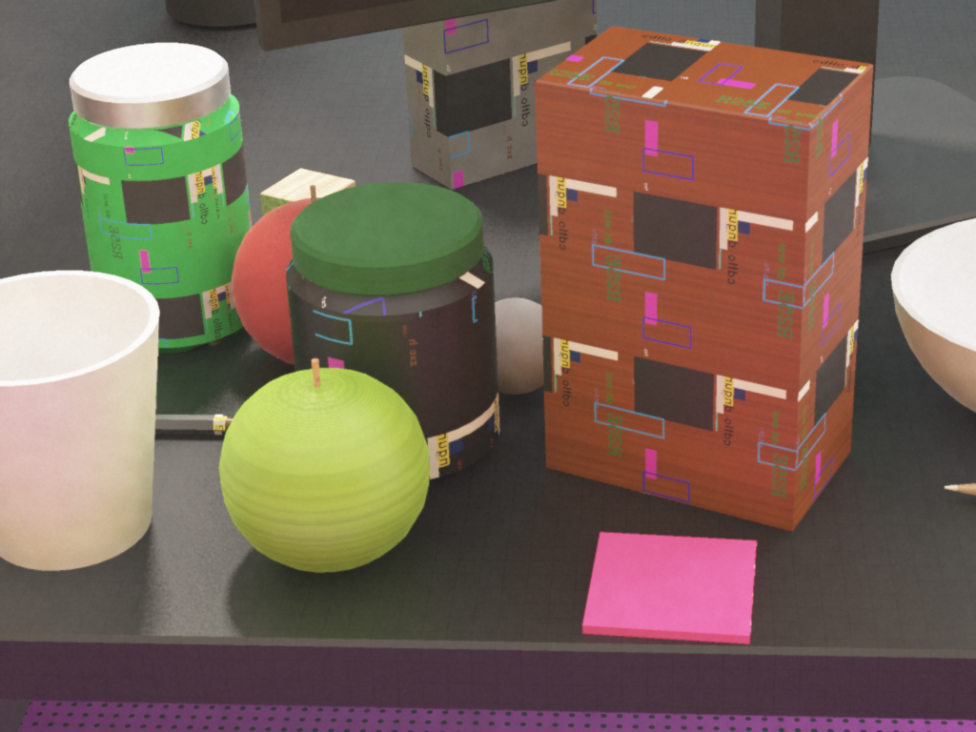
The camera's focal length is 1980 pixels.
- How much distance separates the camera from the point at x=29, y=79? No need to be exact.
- It's about 1169 mm away.
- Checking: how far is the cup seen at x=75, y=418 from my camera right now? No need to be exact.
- Maybe 687 mm.
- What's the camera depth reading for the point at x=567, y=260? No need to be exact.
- Estimated at 722 mm.
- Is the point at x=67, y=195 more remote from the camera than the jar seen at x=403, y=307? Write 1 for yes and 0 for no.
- 1
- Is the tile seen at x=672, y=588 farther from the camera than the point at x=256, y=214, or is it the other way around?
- I'd go with the point at x=256, y=214.
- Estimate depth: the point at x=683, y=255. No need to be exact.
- Somewhere near 696 mm.
